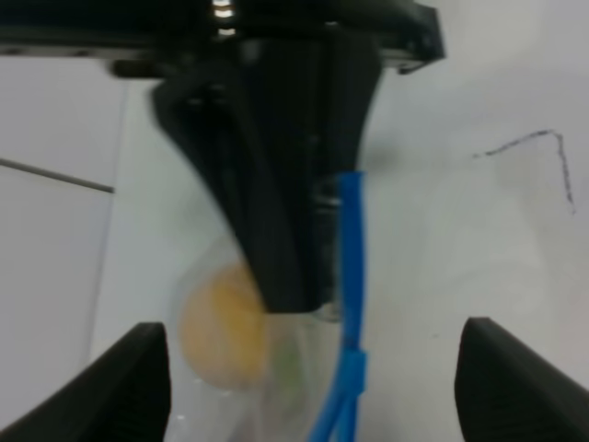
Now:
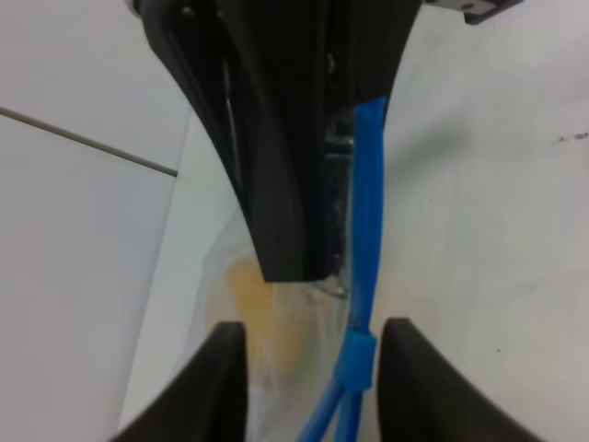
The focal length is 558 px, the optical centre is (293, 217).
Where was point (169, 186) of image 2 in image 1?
[106, 203]
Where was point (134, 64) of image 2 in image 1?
[59, 82]
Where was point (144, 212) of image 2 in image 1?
[83, 232]
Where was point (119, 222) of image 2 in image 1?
[58, 245]
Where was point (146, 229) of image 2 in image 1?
[87, 249]
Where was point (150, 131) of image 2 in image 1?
[81, 149]
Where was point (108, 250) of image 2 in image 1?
[50, 274]
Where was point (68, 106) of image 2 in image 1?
out of view
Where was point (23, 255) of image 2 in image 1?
out of view
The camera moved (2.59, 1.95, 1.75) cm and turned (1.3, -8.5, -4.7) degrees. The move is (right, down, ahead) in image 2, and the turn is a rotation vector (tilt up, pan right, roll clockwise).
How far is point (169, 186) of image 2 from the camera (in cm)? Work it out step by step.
In image 1: (106, 203)
Lens distortion: small
Without the rotation = (106, 203) rotated by (-1.3, 8.5, 4.7) degrees = (196, 205)
Parallax in x = 196 - 169 = 27 px
Pixels from centre = 196 - 293 = -97 px
Depth = (focal length * move right - pixels from centre * move ahead) / parallax = (558 * 2.59 - (-97) * 1.75) / 27 = (1445.22 - (-169.75)) / 27 = 1614.97 / 27 = 59.8 cm
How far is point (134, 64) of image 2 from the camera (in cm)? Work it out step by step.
In image 1: (59, 82)
Lens distortion: small
Without the rotation = (59, 82) rotated by (-1.3, 8.5, 4.7) degrees = (163, 87)
Parallax in x = 163 - 134 = 29 px
Pixels from centre = 163 - 293 = -130 px
Depth = (focal length * move right - pixels from centre * move ahead) / parallax = (558 * 2.59 - (-130) * 1.75) / 29 = (1445.22 - (-227.5)) / 29 = 1672.72 / 29 = 57.7 cm
